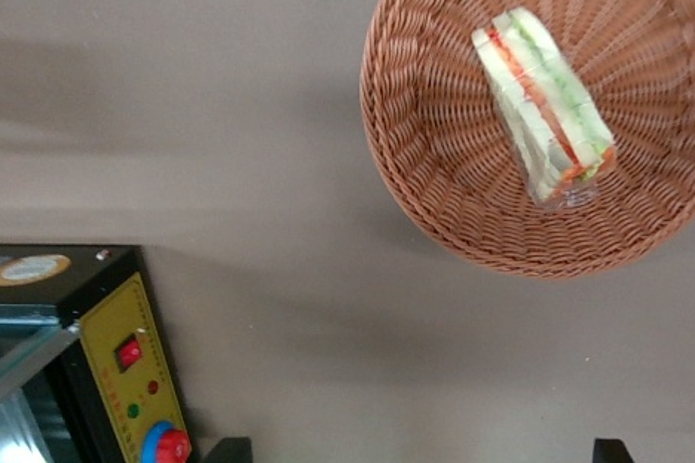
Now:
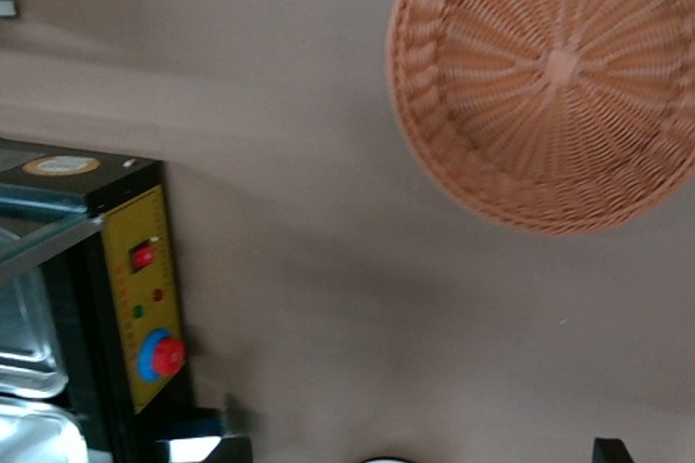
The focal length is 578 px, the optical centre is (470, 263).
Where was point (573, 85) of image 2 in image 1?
hidden
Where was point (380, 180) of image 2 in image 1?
[374, 237]
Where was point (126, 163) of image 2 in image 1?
[99, 256]
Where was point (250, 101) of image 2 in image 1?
[222, 172]
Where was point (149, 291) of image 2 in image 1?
[142, 386]
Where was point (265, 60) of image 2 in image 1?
[232, 127]
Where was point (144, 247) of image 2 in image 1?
[130, 342]
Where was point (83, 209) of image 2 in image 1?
[56, 321]
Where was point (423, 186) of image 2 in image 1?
[421, 238]
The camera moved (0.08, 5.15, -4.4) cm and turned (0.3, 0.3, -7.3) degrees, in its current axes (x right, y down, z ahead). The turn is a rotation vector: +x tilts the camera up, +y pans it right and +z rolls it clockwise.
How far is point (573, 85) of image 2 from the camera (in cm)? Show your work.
Match in image 1: hidden, so can't triangulate
Estimated depth ≈ 51.8 cm
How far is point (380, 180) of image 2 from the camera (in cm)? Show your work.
Match in image 1: (374, 237)
Lens distortion: small
Without the rotation = (374, 237) rotated by (-0.3, -0.3, 7.3) degrees = (375, 228)
Disparity in y = 228 - 180 = 48 px
Pixels from centre = 228 - 263 = -35 px
Depth = (focal length · move down - pixels from centre · move ahead) / disparity = (578 · 5.15 - (-35) · (-4.4)) / 48 = (2976.7 - 154) / 48 = 2822.7 / 48 = 58.8 cm
